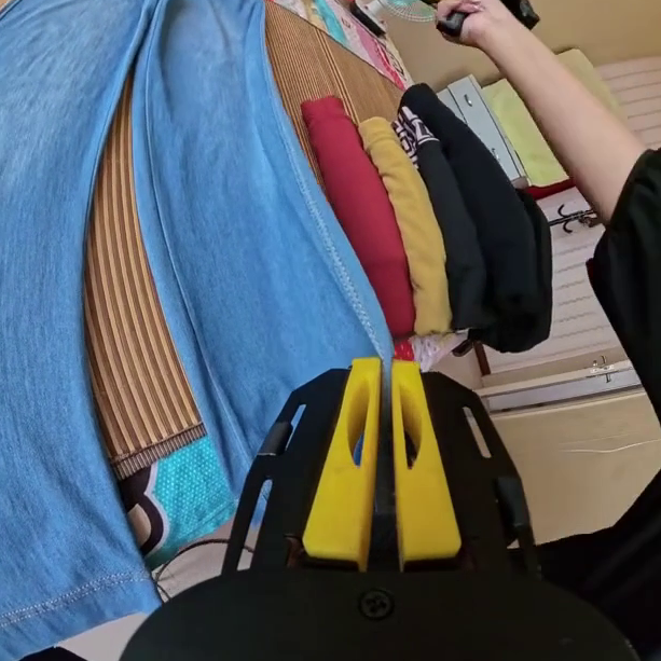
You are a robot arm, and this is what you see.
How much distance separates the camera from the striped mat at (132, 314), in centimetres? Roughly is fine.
Somewhere near 22 centimetres.
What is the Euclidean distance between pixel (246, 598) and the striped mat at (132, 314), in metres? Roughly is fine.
Estimated: 0.24 metres.
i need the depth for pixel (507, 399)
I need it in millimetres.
1906 millimetres, roughly.
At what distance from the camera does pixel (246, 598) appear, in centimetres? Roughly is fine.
It's roughly 4 centimetres from the lens.
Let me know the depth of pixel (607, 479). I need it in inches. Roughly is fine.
Looks like 31 inches.
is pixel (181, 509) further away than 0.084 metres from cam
yes
